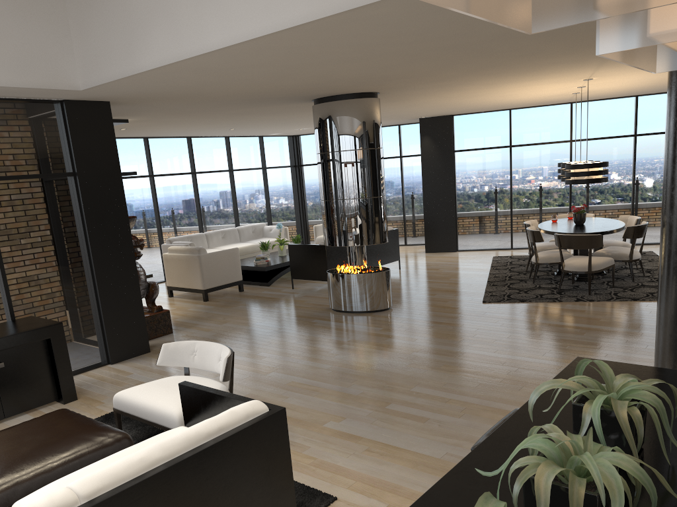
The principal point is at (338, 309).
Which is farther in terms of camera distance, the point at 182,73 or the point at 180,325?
the point at 180,325

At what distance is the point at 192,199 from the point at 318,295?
437 centimetres

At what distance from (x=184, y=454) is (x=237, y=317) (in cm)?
565

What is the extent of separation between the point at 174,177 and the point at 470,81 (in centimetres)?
663

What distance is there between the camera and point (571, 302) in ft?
24.1

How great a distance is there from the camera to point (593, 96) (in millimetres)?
10138

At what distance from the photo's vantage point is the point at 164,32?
4.37 m

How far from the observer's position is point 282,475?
2875 millimetres

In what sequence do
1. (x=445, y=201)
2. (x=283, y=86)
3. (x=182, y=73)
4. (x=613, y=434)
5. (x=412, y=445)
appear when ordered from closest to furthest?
(x=613, y=434), (x=412, y=445), (x=182, y=73), (x=283, y=86), (x=445, y=201)

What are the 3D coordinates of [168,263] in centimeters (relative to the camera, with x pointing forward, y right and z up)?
(960, -280, 76)

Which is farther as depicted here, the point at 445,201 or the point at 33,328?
the point at 445,201

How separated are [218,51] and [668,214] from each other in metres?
3.10

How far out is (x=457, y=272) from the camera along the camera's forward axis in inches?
391

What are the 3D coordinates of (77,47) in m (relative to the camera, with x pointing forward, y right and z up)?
(5.13, -2.29, 2.31)

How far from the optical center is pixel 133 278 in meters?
6.43

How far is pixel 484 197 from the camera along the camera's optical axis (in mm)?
11814

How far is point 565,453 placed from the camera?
1.20 m

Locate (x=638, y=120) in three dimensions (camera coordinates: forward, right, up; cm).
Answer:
(1067, 548, 346)

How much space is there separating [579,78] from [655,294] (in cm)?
289

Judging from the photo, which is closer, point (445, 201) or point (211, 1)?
point (211, 1)

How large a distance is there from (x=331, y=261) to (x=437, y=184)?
13.0 ft

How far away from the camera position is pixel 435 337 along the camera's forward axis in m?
6.37

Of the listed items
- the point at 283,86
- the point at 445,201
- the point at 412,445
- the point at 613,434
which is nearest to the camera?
the point at 613,434
